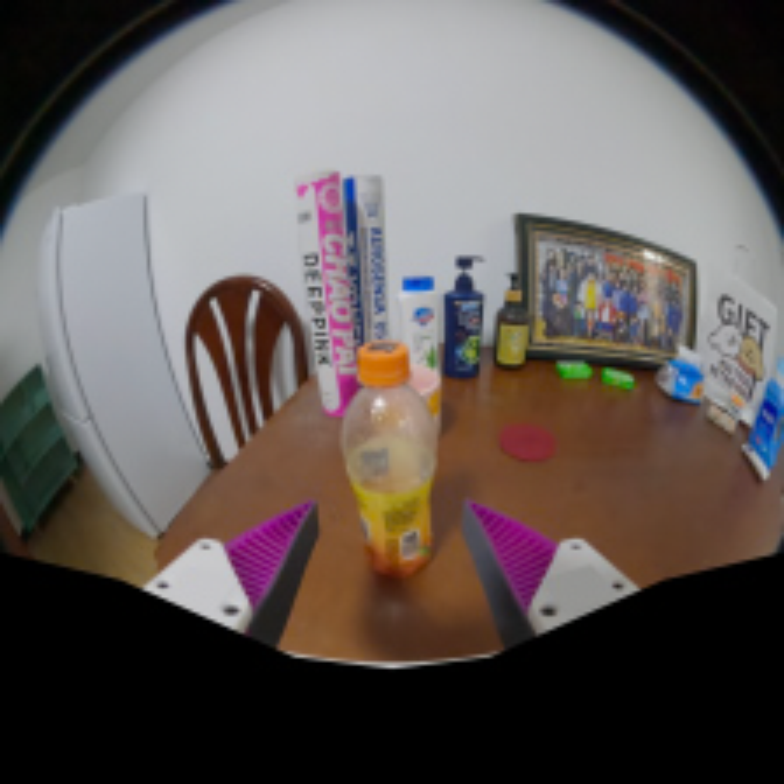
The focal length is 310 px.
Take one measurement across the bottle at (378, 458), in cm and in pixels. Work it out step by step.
Physical size ≈ 5.7 cm
Endpoints: (344, 458), (435, 458)
Apparent size = 435 − 344 = 91 px
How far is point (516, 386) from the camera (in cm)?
57.8
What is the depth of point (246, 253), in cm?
79.0
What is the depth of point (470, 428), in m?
0.47
